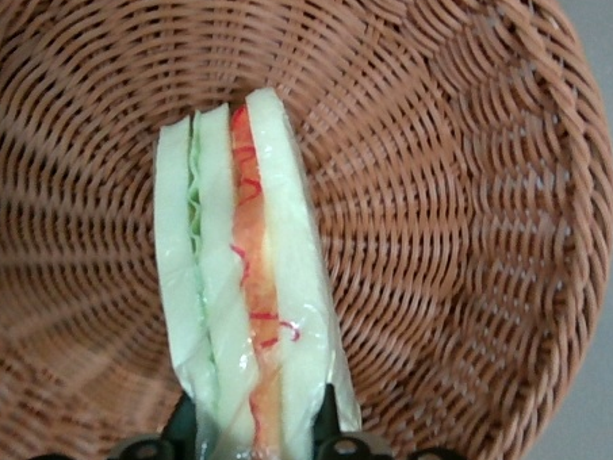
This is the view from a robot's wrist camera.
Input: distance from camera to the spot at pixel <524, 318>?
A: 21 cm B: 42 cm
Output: A
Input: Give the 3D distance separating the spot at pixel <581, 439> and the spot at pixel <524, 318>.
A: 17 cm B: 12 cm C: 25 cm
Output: B
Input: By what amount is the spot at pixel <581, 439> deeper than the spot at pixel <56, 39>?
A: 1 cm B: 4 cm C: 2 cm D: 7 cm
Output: D
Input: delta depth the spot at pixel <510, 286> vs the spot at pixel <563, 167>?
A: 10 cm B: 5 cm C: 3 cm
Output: C
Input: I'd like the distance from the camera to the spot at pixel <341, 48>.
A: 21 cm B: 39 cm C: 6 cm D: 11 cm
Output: A
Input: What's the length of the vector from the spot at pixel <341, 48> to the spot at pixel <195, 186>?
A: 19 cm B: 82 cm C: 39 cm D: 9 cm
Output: D
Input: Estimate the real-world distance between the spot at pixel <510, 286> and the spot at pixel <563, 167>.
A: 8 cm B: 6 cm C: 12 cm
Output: B
